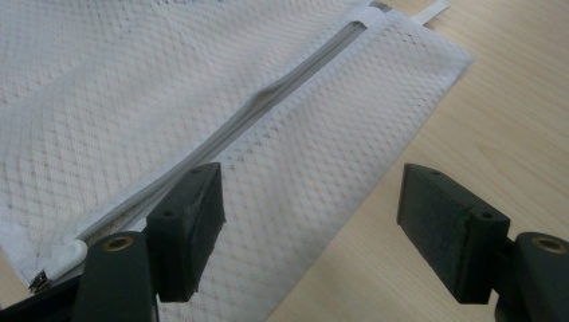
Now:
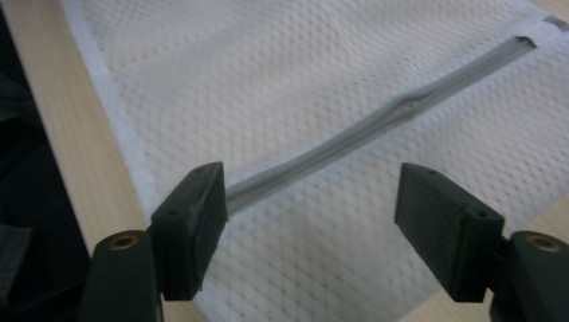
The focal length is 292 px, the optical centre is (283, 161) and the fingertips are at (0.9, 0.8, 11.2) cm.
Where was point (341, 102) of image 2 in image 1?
[205, 110]
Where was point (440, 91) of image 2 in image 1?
[293, 80]
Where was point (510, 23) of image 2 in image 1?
[345, 12]
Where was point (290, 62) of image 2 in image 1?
[152, 83]
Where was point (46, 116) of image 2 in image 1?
out of view
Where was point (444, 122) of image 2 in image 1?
[300, 106]
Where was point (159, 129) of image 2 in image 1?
[18, 178]
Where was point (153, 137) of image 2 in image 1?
[14, 188]
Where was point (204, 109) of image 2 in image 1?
[67, 146]
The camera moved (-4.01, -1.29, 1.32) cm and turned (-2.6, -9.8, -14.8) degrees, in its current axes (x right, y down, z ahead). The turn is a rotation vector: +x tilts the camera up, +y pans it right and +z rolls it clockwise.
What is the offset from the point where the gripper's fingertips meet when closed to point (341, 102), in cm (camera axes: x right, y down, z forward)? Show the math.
In image 1: (205, 110)
Lens distortion: small
With the camera's turn undone = (205, 110) rotated by (2.6, 9.8, 14.8) degrees = (272, 86)
Shift in x = 272 - 341 = -69 px
Pixels from centre = 272 - 283 = -11 px
Depth = (focal length * move right - pixels from centre * move ahead) / shift = (292 * (-4.01) - (-11) * 1.32) / (-69) = (-1170.92 - (-14.52)) / (-69) = -1156.4 / (-69) = 16.8 cm
Right of the camera = (x - centre x) * depth / focal length = (341 - 283) * 16.8 / 292 = 3.3 cm
Down from the camera = (y - centre y) * depth / focal length = (102 - 161) * 16.8 / 292 = -3.4 cm
From the fingertips = (right, down, depth) - fingertips = (3.3, -3.4, 16.8) - (0.9, 0.8, 11.2) = (2.4, -4.2, 5.6) cm
Between the fingers? no
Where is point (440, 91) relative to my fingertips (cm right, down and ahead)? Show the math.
In image 1: (293, 80)
Lens distortion: small
With the camera's turn undone = (293, 80) rotated by (2.6, 9.8, 14.8) degrees = (367, 75)
Shift in x = 367 - 440 = -73 px
Pixels from centre = 367 - 283 = 84 px
Depth = (focal length * move right - pixels from centre * move ahead) / shift = (292 * (-4.01) - 84 * 1.32) / (-73) = (-1170.92 - 110.88) / (-73) = -1281.8 / (-73) = 17.6 cm
Right of the camera = (x - centre x) * depth / focal length = (440 - 283) * 17.6 / 292 = 9.5 cm
Down from the camera = (y - centre y) * depth / focal length = (91 - 161) * 17.6 / 292 = -4.2 cm
From the fingertips = (right, down, depth) - fingertips = (9.5, -4.2, 17.6) - (0.9, 0.8, 11.2) = (8.6, -5.0, 6.4) cm
Between the fingers? no
